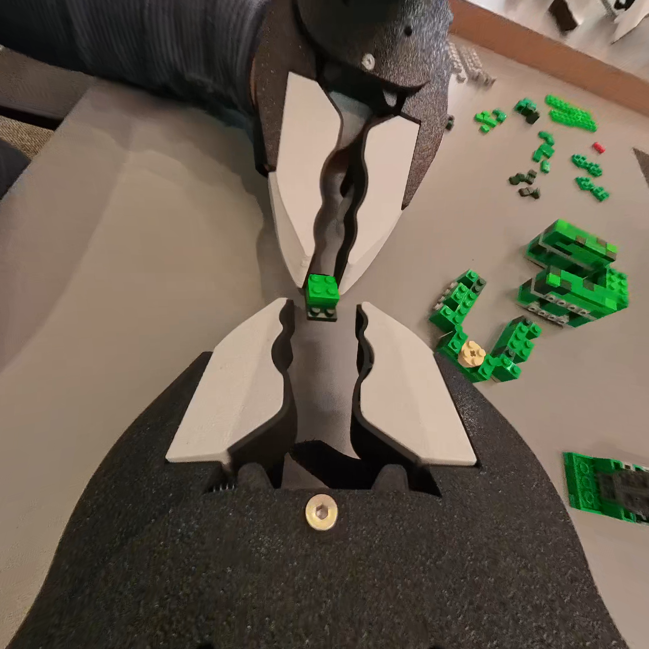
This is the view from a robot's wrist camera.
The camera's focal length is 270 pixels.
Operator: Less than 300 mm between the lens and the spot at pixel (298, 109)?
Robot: Yes
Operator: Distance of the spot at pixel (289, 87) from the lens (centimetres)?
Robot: 11.7
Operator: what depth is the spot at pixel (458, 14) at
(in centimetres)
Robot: 33.7
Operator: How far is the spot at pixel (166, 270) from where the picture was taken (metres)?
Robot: 0.163
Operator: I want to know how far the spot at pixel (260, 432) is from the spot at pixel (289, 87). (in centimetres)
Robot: 13.8
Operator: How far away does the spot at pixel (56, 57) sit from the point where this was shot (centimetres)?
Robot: 19.2
